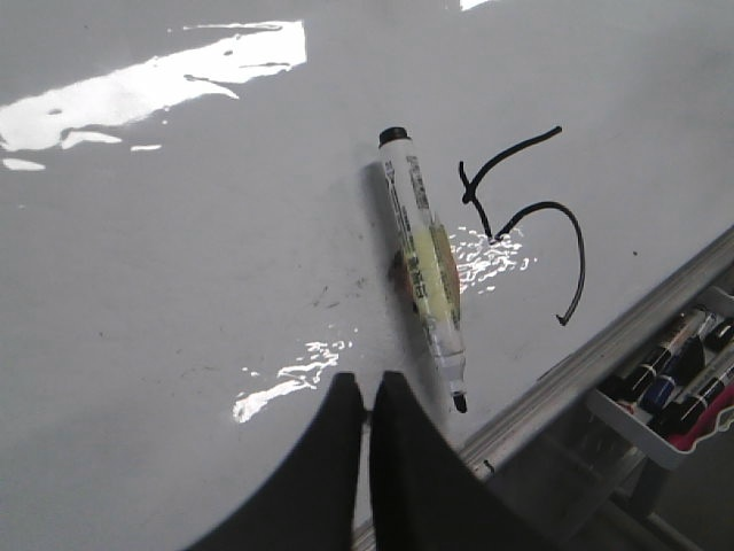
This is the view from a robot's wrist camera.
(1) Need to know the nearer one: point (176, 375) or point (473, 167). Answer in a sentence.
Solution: Point (176, 375) is the nearer one.
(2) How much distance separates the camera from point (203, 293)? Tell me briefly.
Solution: Around 22.7 cm.
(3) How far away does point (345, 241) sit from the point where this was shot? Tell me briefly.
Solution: Roughly 26.0 cm.
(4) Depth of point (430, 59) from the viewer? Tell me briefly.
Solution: Roughly 30.6 cm from the viewpoint.
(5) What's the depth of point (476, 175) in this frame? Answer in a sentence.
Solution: The camera is 30.2 cm from point (476, 175).
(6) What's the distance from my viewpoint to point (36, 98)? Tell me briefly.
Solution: Close to 21.6 cm.
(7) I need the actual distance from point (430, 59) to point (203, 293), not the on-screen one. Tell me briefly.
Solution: Approximately 17.5 cm.
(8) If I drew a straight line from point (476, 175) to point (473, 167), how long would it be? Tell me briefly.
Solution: Estimated: 0.5 cm.
